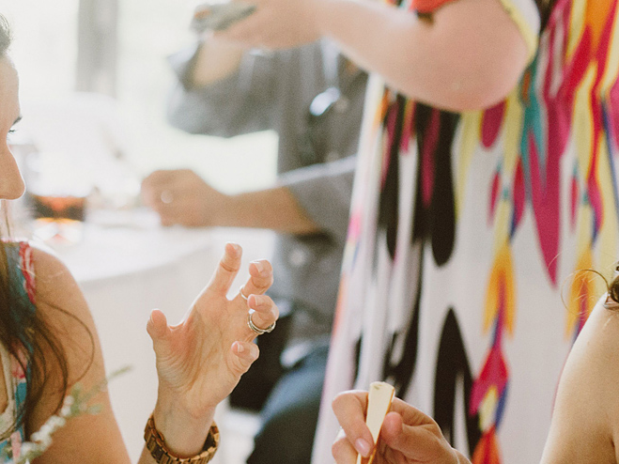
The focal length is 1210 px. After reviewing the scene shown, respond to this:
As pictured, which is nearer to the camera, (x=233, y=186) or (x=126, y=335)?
(x=126, y=335)

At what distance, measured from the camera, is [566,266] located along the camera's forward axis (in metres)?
1.91

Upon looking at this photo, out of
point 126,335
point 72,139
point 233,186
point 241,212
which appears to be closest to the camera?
point 126,335

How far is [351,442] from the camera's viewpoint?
1.16m

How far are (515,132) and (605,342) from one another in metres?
0.68

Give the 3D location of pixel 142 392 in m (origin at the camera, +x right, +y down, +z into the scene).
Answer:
(-0.31, 0.30, 2.21)

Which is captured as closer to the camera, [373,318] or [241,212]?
[373,318]

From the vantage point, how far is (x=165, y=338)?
51.5 inches

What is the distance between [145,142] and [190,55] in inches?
71.3

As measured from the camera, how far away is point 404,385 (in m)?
1.94

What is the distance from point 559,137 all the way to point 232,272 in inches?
30.0

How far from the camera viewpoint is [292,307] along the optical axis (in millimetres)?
3031

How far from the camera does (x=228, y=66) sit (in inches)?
123

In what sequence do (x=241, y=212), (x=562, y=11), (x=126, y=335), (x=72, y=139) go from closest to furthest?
(x=562, y=11) → (x=126, y=335) → (x=241, y=212) → (x=72, y=139)

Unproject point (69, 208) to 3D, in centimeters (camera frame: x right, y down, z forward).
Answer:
(-51, -5, 254)

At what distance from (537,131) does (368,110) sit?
1.01 feet

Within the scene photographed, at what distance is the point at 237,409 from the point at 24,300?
5.61ft

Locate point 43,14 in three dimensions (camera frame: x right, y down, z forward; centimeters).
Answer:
(-105, -86, 476)

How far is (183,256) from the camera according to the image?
2.41m

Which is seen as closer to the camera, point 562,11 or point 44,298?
point 44,298

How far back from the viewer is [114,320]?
2158 mm

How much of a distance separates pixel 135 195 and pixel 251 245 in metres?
1.72

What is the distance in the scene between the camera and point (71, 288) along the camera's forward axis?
1.57m
